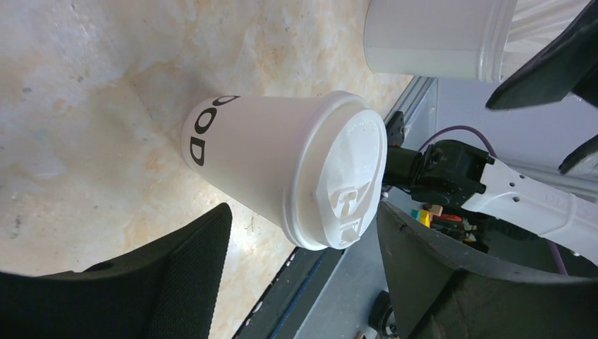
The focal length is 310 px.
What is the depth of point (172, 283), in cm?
8.4
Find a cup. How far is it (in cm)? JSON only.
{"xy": [289, 152], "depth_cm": 13.9}
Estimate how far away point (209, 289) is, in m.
0.114
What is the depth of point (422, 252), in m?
0.091
